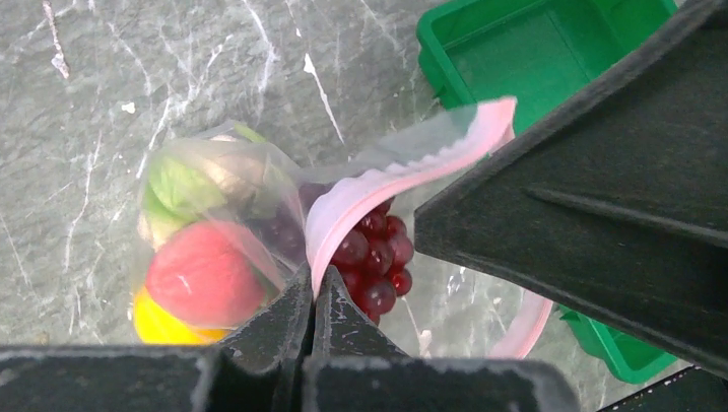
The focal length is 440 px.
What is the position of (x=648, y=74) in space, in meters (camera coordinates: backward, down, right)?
(-0.084, -0.024, 0.052)

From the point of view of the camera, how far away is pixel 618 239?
9.5 centimetres

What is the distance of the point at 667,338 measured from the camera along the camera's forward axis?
0.085 meters

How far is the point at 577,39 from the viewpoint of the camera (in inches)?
19.45

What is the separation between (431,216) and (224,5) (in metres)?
0.412

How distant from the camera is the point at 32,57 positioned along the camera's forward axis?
1.313 ft

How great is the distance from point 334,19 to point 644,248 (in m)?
0.424

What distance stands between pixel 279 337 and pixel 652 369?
40.8 centimetres

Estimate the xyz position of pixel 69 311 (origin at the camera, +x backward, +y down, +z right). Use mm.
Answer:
(-368, 93, -261)

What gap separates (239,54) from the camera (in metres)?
0.432

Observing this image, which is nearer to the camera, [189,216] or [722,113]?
[722,113]

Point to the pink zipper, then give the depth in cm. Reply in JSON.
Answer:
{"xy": [387, 182], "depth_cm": 13.9}

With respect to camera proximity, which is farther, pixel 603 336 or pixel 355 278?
pixel 603 336

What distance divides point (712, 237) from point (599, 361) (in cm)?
42.3

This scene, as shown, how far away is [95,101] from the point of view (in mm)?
402

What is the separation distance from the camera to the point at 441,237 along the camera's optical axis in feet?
0.387

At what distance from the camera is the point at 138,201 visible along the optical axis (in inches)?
15.47

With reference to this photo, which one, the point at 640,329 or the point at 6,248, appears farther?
the point at 6,248
